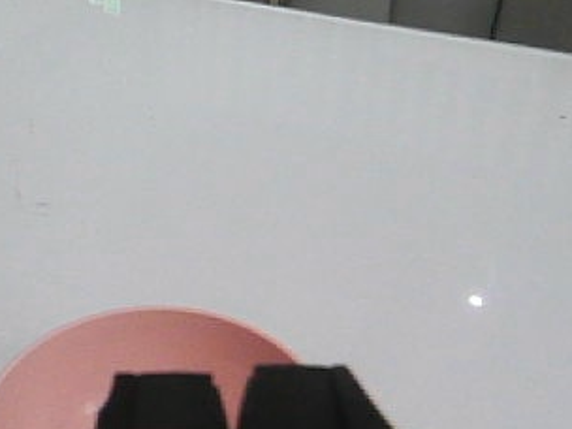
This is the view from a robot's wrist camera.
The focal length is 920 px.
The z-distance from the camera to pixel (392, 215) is 59.6 centimeters.
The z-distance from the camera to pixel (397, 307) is 51.8 centimeters.
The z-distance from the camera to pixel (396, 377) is 47.1 centimeters.
